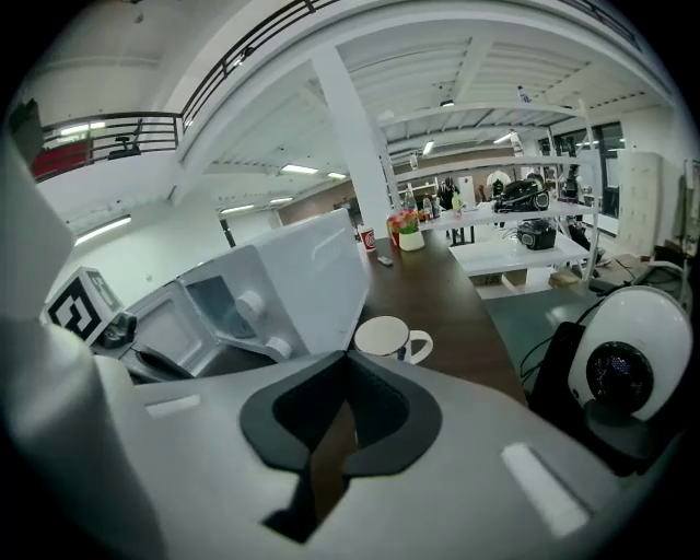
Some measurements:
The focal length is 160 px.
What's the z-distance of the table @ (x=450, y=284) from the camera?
39.1 cm.
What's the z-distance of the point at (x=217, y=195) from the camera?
315.2 cm.
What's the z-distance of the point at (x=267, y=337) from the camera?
20.7 cm.
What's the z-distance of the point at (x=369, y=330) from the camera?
21.5 cm.
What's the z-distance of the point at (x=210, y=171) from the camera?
185.3 cm.
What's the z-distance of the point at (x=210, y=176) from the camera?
207.2 cm.
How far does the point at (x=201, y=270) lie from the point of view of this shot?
26.0 cm.
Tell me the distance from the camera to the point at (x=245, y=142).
178.9 cm.
